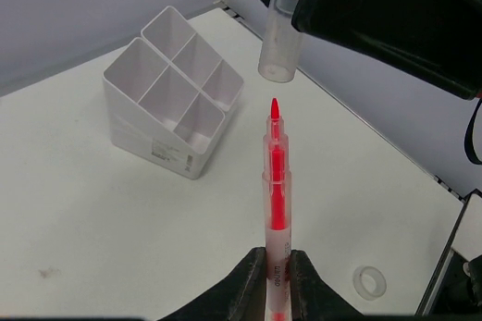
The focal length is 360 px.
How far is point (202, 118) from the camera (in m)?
0.58
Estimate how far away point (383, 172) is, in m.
0.73
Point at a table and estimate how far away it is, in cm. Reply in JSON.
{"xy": [92, 228], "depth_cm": 47.9}
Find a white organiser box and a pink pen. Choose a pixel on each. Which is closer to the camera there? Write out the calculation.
White organiser box: pixel (148, 136), depth ≈ 50.6 cm
Pink pen: pixel (275, 187), depth ≈ 11.9 cm
Compare the depths: 11.9 < 50.6
Closer: pink pen
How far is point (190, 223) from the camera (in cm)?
53.2
